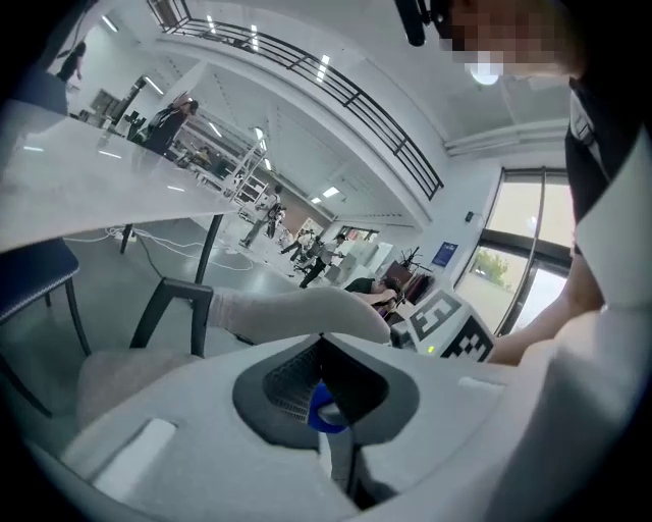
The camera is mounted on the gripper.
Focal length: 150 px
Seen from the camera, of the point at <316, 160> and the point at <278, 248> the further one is the point at <278, 248>.
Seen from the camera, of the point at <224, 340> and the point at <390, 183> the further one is the point at <390, 183>.
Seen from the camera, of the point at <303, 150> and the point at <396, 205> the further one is the point at <303, 150>.
